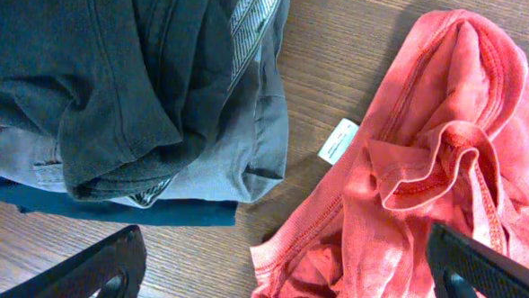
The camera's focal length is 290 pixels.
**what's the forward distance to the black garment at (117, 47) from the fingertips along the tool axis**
It's 0.080 m.

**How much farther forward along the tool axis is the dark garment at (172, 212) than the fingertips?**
It's 0.074 m.

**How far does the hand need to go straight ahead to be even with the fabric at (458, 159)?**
0.059 m ahead.

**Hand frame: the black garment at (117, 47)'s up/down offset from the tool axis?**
0.048 m up.

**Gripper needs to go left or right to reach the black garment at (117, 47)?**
Left, I think.

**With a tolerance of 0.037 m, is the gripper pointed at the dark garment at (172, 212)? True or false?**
False.

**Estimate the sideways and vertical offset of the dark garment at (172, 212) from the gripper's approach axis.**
Move the gripper 0.073 m left and 0.053 m down.

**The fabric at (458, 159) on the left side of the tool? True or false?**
False.

